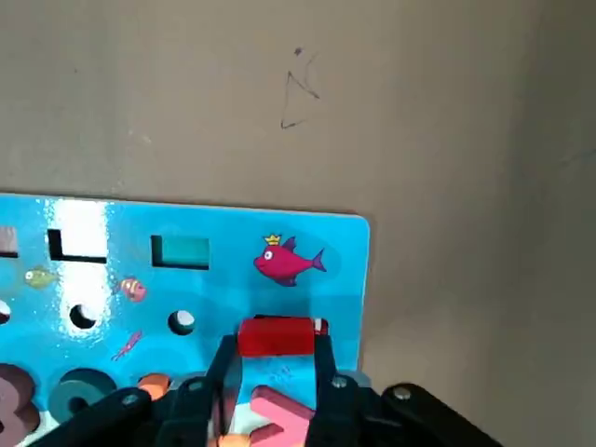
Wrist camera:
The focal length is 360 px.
Looking through the camera, the printed magenta fish located at x=289, y=261 is about 15.6 centimetres away.
Along the camera's viewing axis, pixel x=202, y=307 is 16.1 centimetres out.
Pixel x=479, y=63 sits 14.3 centimetres from the camera.
Relative to the camera, pixel x=451, y=49 sits at a depth of 14.2 centimetres.
